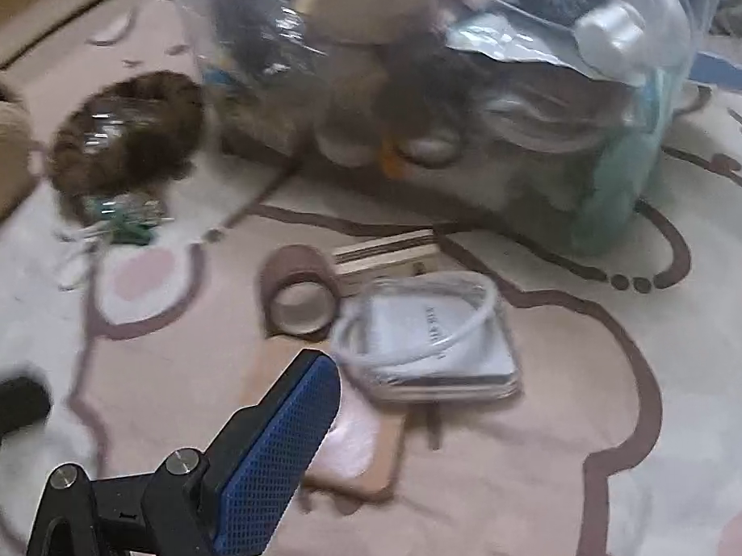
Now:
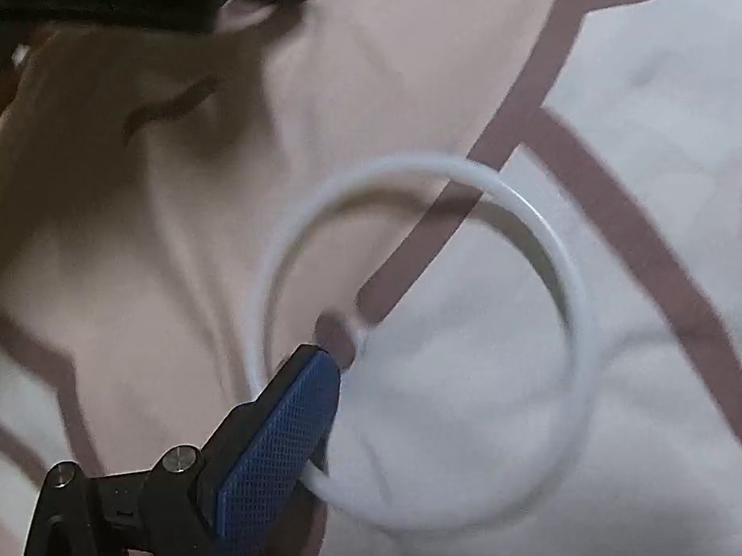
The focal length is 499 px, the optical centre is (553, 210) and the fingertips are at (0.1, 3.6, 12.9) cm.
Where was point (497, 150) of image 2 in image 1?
out of view
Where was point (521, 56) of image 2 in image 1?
[578, 522]
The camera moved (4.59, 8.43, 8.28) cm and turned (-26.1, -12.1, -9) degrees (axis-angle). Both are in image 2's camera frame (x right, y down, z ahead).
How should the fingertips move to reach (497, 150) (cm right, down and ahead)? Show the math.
Same point in image 1: out of view, so can't triangulate
Depth ≈ 11.5 cm
Right of the camera = (x - centre x) * depth / focal length = (497 - 553) * 11.5 / 499 = -1.3 cm
Down from the camera = (y - centre y) * depth / focal length = (150 - 210) * 11.5 / 499 = -1.4 cm
From the fingertips = (right, down, depth) - fingertips = (-1.3, -1.4, 11.5) - (0.1, 3.6, 12.9) = (-1.4, -5.0, -1.4) cm
Between the fingers? no
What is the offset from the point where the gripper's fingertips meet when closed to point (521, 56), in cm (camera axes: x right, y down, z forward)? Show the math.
Same point in image 1: (578, 522)
Lens distortion: too large to triangulate
Depth ≈ 12.6 cm
Right of the camera = (x - centre x) * depth / focal length = (521 - 553) * 12.6 / 499 = -0.8 cm
Down from the camera = (y - centre y) * depth / focal length = (56 - 210) * 12.6 / 499 = -3.9 cm
From the fingertips = (right, down, depth) - fingertips = (-0.8, -3.9, 12.6) - (0.1, 3.6, 12.9) = (-0.9, -7.5, -0.3) cm
Between the fingers? no
